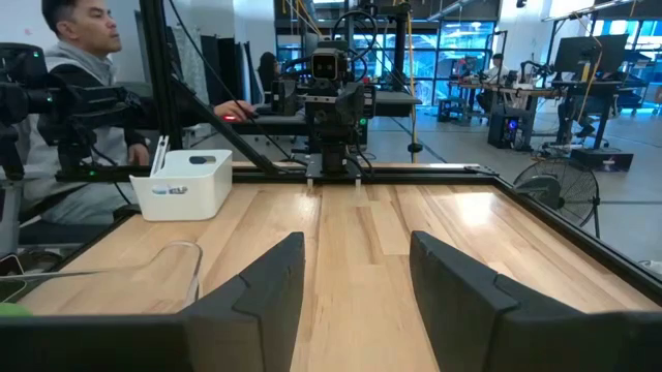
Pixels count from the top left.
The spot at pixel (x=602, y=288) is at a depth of 40.3 cm.
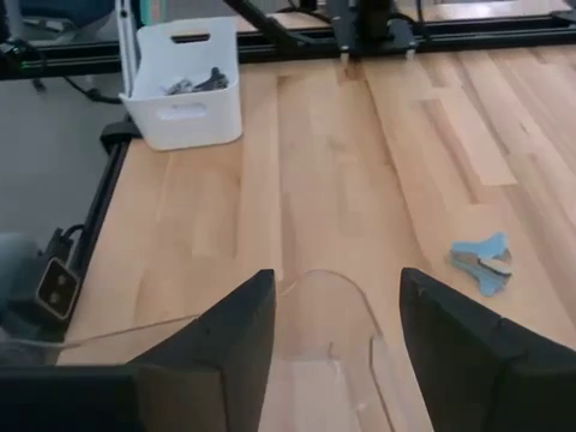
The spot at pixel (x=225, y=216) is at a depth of 43.2 cm.
